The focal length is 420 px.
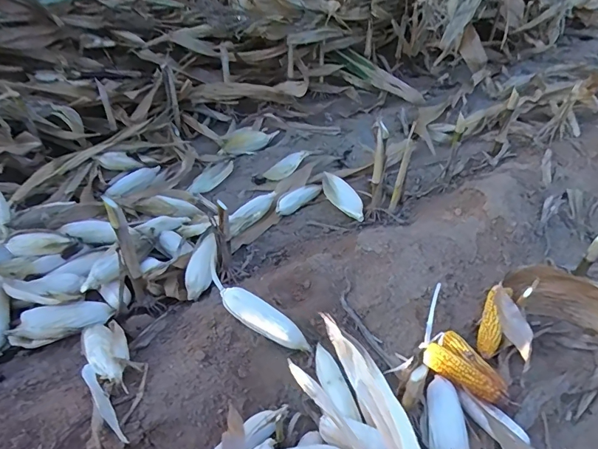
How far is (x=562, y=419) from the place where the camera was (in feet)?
2.853

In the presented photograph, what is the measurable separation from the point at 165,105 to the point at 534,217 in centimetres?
137.5

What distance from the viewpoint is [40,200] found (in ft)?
4.598

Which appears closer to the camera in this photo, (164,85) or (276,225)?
(276,225)

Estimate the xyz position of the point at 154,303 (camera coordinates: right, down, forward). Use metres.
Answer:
(-0.350, 0.191, 1.029)

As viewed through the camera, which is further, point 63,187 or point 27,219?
point 63,187

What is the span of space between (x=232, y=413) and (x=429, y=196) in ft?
3.007

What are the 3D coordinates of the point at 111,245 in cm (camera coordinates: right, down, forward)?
(-49.1, 5.5, 110.8)

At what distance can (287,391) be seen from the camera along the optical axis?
2.832 feet

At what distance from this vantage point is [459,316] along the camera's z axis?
3.322ft

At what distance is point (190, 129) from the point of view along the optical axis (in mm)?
1721

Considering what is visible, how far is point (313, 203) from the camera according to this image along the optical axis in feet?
4.598

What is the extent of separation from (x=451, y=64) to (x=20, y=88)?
6.453 ft

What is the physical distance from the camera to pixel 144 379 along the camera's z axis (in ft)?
2.681

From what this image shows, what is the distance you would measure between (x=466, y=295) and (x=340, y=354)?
0.762m

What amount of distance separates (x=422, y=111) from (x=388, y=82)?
1.174ft

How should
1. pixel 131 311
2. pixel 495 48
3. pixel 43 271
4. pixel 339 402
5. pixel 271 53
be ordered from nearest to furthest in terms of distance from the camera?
pixel 339 402
pixel 131 311
pixel 43 271
pixel 271 53
pixel 495 48

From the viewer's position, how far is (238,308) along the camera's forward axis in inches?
35.87

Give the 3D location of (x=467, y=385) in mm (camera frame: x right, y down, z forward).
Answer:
(334, 318, 839)

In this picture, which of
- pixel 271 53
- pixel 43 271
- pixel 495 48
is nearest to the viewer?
pixel 43 271

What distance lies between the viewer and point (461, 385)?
0.848 m

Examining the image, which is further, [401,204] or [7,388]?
[401,204]

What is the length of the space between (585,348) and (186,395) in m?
0.900
